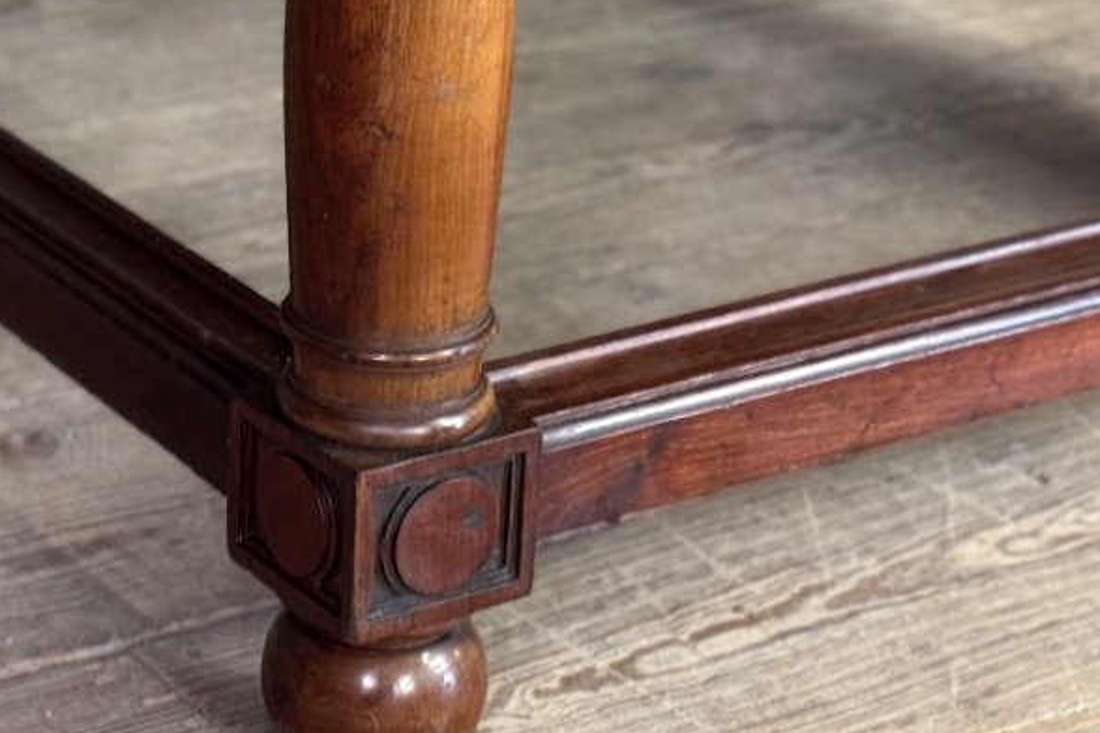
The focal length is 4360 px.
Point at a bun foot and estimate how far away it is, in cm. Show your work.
Location: (371, 700)
Edge pixels: (265, 690), (482, 709)
Apparent size = √((482 − 265)² + (709 − 690)²) = 218 px
True size ≈ 8.8 cm
Distance = focal length × true size ÷ apparent size = 4360 × 8.8 ÷ 218 = 176.0 cm
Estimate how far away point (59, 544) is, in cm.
194.3
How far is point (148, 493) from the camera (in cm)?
199.2
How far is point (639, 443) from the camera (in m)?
1.790
